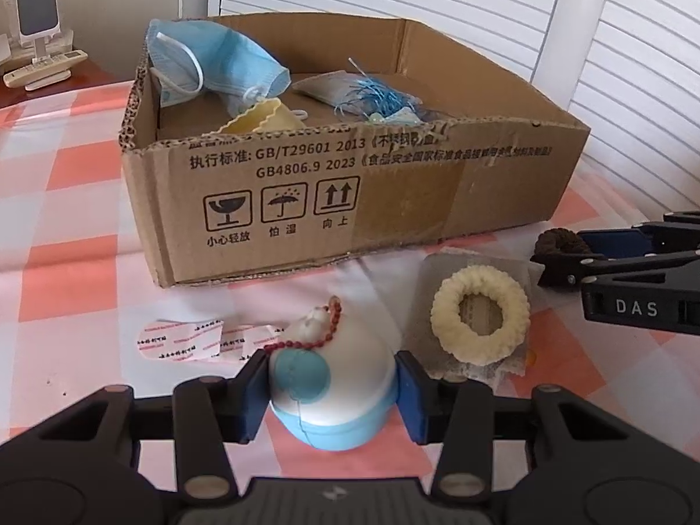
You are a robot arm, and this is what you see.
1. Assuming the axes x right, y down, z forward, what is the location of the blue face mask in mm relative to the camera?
(-100, -132, 247)
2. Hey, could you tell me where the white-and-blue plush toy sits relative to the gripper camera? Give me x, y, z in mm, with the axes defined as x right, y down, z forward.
(0, 40, 125)
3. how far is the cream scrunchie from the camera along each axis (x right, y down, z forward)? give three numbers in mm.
(63, 10, 185)
